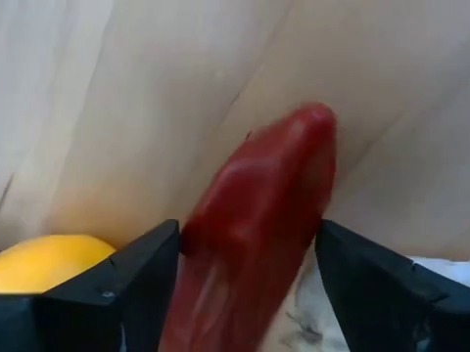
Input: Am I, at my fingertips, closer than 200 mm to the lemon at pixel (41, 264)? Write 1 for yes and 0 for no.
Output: 1
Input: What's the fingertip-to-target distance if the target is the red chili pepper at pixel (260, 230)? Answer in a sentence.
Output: The gap from the gripper tips to the red chili pepper at pixel (260, 230) is around 0.017 m.
